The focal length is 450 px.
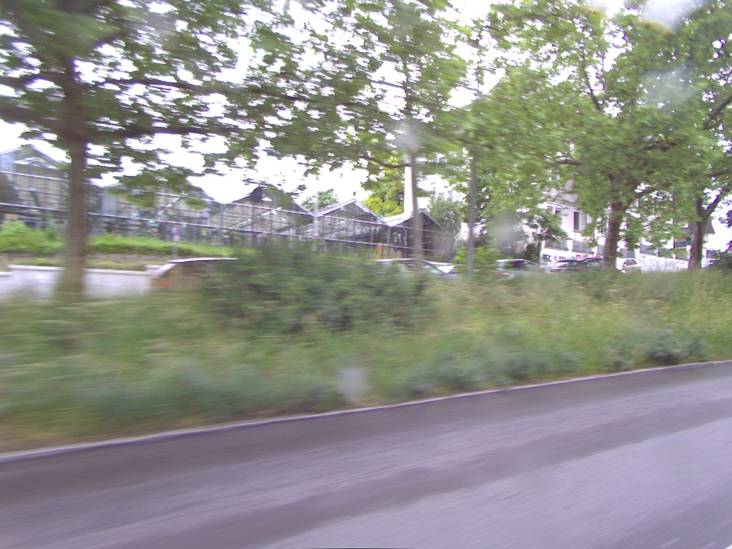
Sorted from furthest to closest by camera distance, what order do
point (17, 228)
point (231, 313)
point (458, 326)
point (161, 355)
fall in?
point (17, 228), point (458, 326), point (231, 313), point (161, 355)

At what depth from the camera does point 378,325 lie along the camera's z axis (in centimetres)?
776

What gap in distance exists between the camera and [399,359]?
657cm

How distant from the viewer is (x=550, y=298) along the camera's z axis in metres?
10.6

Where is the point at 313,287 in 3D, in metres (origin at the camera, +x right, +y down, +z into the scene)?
(-0.84, 0.21, 7.14)

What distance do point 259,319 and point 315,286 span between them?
1010mm

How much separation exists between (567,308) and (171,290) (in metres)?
8.46

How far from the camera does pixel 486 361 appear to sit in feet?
22.9

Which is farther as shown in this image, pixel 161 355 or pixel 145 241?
pixel 145 241

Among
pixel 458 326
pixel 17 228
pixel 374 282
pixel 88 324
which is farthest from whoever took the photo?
pixel 17 228

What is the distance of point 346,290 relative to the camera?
7.20 m

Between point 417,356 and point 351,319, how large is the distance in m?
1.22

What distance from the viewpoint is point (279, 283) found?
22.5 feet

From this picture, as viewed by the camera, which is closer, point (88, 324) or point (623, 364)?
point (88, 324)

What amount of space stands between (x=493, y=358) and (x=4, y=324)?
675 centimetres

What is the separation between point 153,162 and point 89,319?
5430 mm

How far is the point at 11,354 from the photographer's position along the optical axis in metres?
4.57

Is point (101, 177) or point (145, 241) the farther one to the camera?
point (145, 241)

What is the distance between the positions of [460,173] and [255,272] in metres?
4.61

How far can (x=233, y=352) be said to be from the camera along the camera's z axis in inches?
231

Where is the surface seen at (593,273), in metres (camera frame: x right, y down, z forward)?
(7.29, -0.03, 14.53)

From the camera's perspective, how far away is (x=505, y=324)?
809cm

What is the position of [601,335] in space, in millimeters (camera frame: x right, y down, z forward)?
(4572, 1141, 8769)
